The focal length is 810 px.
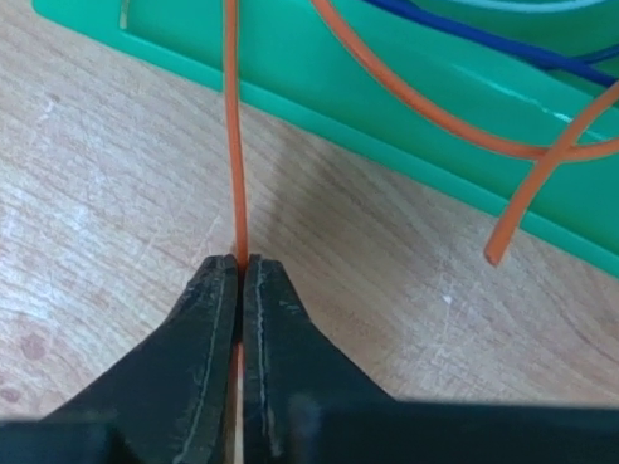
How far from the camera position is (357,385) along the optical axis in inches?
3.58

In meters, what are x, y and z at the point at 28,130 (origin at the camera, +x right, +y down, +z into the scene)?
(-0.055, -0.020, 0.154)

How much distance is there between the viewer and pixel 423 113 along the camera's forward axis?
10.6cm

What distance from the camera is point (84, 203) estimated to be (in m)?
0.157

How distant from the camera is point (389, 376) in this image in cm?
16.3

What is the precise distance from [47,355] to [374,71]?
0.315 feet

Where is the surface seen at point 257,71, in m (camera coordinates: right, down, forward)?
(-0.008, -0.024, 0.119)

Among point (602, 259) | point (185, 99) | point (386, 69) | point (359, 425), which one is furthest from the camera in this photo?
point (185, 99)

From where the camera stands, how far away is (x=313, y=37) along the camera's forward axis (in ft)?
0.364

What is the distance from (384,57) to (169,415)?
2.27 inches

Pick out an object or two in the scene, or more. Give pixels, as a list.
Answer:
- orange cable [233, 115]

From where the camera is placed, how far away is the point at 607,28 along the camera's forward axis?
5.95 inches

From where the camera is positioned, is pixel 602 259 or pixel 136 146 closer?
pixel 602 259

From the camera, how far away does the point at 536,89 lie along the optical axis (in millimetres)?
111

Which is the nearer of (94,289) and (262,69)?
(262,69)

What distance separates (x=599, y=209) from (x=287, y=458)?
3.61 inches

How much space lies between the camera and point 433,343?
16.2 centimetres

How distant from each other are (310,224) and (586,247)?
52 mm
